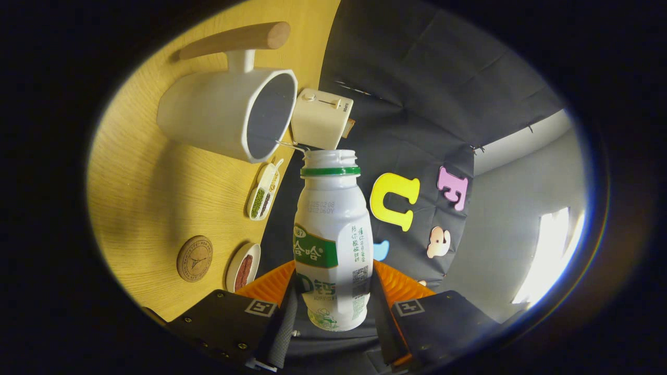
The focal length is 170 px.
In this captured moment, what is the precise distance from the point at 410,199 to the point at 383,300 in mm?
951

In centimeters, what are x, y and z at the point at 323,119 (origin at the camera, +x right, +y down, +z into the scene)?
(-3.6, -22.9, 41.7)

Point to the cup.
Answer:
(229,114)

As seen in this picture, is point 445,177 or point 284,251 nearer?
point 284,251

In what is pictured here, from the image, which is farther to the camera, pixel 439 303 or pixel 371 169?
pixel 371 169

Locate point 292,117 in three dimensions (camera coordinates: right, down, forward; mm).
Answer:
(-123, -242, 415)

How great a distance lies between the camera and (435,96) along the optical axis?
0.732 m

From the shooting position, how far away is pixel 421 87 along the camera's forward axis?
2.330 feet

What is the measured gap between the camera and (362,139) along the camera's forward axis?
907 millimetres

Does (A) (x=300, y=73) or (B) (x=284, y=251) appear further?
(B) (x=284, y=251)

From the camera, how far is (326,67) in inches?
28.04

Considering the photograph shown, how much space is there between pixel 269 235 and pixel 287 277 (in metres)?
0.707

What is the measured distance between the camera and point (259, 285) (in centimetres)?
9.2

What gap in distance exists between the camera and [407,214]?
92.5 cm

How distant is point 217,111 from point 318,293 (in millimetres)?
149

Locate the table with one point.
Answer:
(151, 198)

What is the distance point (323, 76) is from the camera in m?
0.798

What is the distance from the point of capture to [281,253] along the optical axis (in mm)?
740

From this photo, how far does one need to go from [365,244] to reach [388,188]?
33.62 inches
